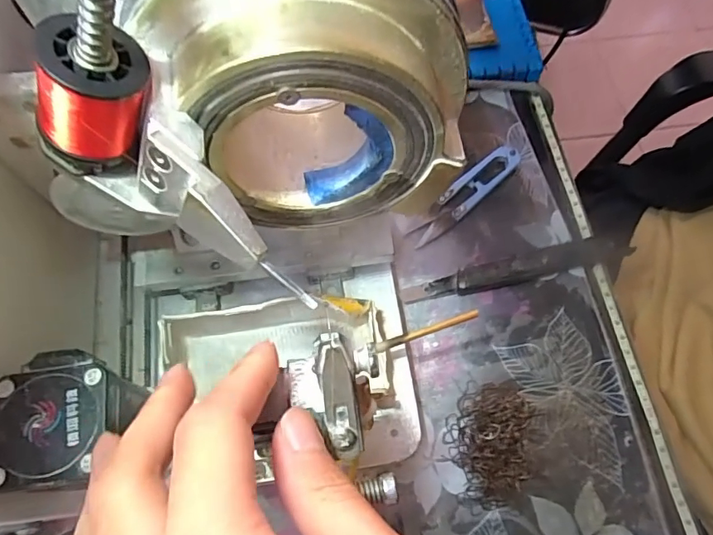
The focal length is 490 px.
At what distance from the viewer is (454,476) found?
27.0 centimetres

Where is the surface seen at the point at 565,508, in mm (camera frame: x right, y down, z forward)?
(118, 136, 264)

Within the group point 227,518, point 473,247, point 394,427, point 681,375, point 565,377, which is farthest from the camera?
point 681,375

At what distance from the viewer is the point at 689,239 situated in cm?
42.1

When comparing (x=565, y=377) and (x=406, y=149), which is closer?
(x=406, y=149)

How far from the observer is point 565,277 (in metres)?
0.324

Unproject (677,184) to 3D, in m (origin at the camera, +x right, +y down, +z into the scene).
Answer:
(0.302, -0.077, 0.455)

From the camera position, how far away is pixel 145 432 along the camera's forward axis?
0.143 m

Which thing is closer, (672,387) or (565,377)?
(565,377)

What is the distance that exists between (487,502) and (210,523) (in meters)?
0.211

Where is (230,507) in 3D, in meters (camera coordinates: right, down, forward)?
(-0.027, 0.052, 0.103)

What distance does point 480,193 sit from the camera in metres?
0.345

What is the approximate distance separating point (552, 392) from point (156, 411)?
23.1cm

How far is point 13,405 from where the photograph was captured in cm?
18.1

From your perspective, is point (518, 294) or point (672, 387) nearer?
point (518, 294)

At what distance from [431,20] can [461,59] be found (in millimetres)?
20

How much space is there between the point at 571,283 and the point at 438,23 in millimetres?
220

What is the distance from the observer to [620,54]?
1397mm

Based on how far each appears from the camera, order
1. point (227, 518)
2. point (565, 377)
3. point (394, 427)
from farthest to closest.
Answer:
point (565, 377), point (394, 427), point (227, 518)

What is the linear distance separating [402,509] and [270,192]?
18.7cm

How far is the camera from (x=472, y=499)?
0.265 meters

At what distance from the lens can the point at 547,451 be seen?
27.6 centimetres

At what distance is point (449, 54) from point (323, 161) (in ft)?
0.232
